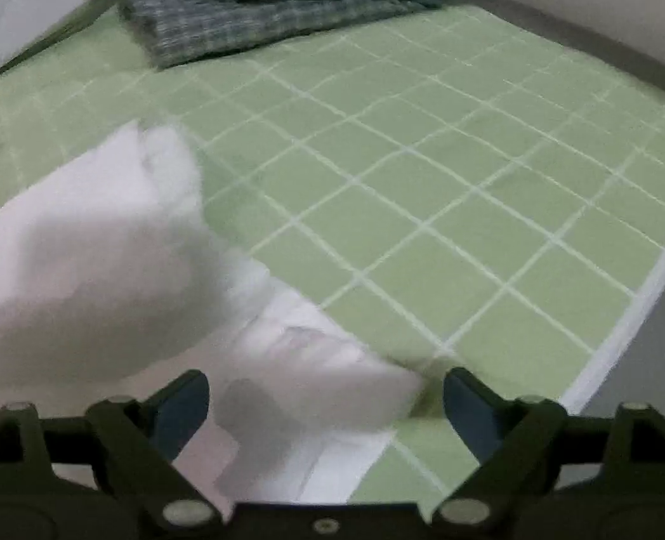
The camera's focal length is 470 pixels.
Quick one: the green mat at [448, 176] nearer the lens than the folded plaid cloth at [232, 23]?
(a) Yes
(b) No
a

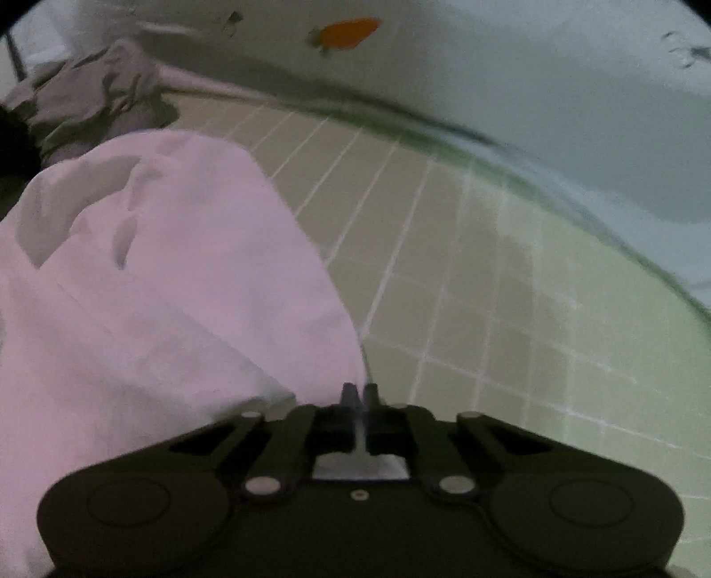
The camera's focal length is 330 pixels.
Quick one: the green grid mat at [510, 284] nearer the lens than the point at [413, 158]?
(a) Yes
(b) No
a

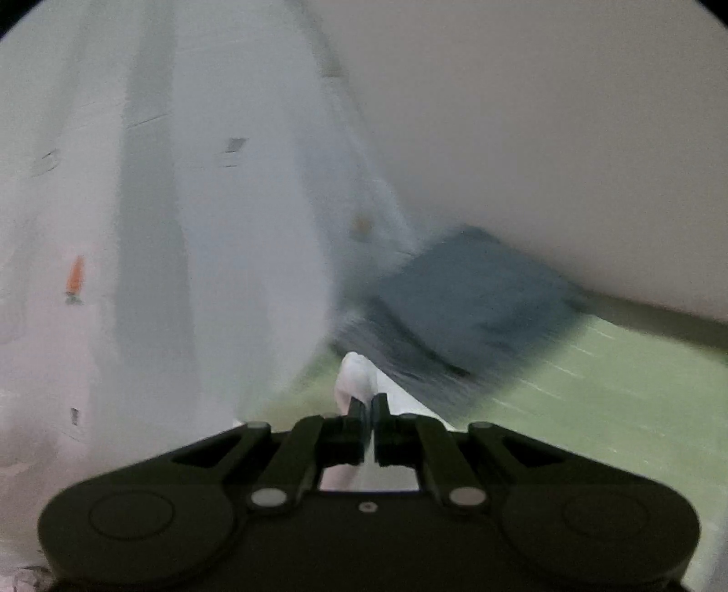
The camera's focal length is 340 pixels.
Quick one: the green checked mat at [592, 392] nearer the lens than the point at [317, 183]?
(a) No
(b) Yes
b

